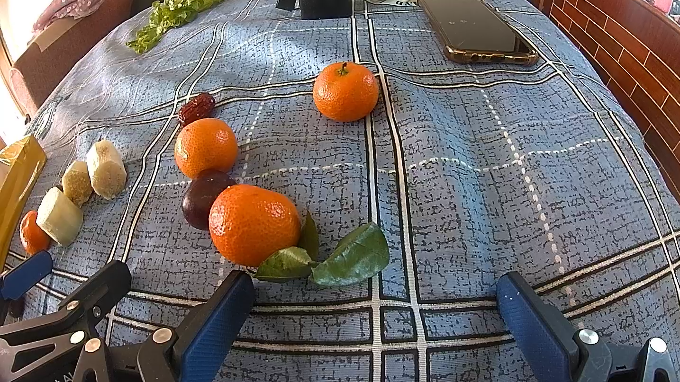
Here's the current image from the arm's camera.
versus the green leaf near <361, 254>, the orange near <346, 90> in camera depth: farther
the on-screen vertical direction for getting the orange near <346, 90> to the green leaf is down
